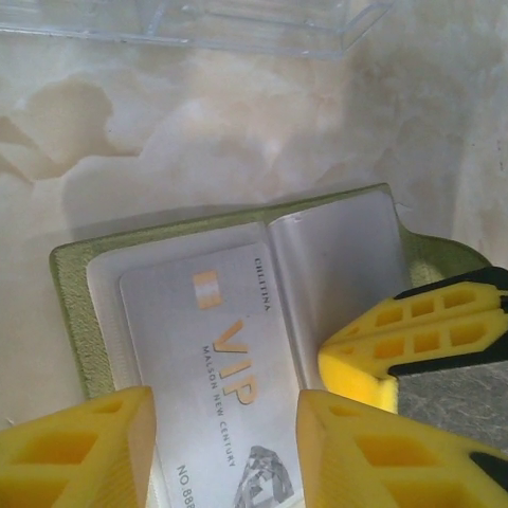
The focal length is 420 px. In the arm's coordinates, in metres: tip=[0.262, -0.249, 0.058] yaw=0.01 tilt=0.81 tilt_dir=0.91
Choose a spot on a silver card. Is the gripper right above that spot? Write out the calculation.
Silver card: pixel (209, 338)
Spot straight below the gripper: (158, 387)
Offset right in the picture ≈ 0.017 m
Offset up in the picture ≈ 0.015 m
Picture right, in the arm's axes = (cos(yaw), sin(yaw)) = (cos(0.01), sin(0.01)) = (1.000, 0.010)
Picture up, in the arm's axes = (-sin(yaw), cos(yaw)) = (-0.010, 1.000)
Move = offset right × picture right + offset up × picture up = 0.017 × (1.000, 0.010) + 0.015 × (-0.010, 1.000) = (0.017, 0.015) m
Goal = tip + move = (0.262, -0.249) + (0.017, 0.015) = (0.279, -0.234) m
Length of the move = √(0.017² + 0.015²) = 0.023 m
Lined up (within 0.02 m)? 0.023 ≥ 0.02, so no
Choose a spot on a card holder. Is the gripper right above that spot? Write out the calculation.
Card holder: pixel (69, 307)
Spot straight below the gripper: (158, 387)
Offset right in the picture ≈ -0.025 m
Offset up in the picture ≈ 0.024 m
Picture right, in the arm's axes = (cos(yaw), sin(yaw)) = (cos(0.01), sin(0.01)) = (1.000, 0.010)
Picture up, in the arm's axes = (-sin(yaw), cos(yaw)) = (-0.010, 1.000)
Move = offset right × picture right + offset up × picture up = -0.025 × (1.000, 0.010) + 0.024 × (-0.010, 1.000) = (-0.025, 0.024) m
Goal = tip + move = (0.262, -0.249) + (-0.025, 0.024) = (0.237, -0.225) m
Length of the move = √((-0.025)² + 0.024²) = 0.035 m
Lined up (within 0.02 m)? 0.035 ≥ 0.02, so no
